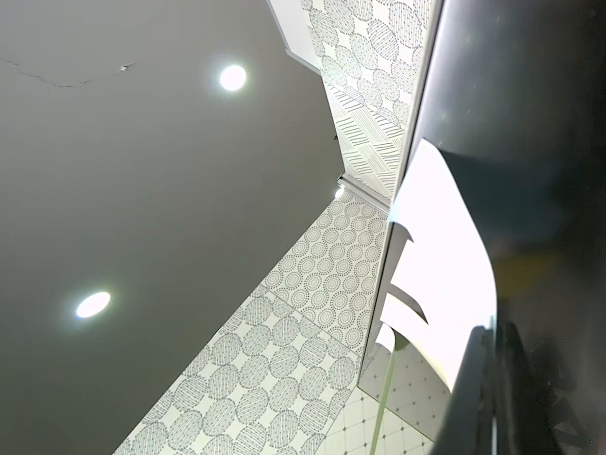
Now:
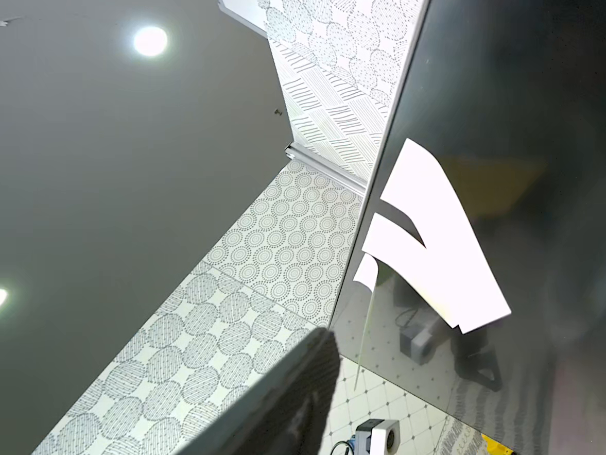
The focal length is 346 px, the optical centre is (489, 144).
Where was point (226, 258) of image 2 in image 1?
[281, 282]
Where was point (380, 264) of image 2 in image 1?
[396, 332]
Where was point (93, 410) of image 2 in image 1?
[163, 420]
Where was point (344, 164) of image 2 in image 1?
[388, 196]
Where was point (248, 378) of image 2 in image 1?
[293, 403]
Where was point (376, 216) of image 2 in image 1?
[389, 295]
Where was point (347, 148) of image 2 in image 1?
[392, 181]
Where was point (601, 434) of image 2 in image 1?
out of view
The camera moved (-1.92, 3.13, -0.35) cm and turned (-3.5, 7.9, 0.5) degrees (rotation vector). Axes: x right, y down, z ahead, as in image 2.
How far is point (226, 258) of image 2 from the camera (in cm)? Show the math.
Same point in image 1: (281, 282)
Lens distortion: small, but non-square pixels can throw off triangulation
Estimated depth ≈ 84.7 cm
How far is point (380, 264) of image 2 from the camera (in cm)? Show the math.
Same point in image 1: (396, 332)
Lens distortion: small, but non-square pixels can throw off triangulation
Estimated depth ≈ 23.3 cm
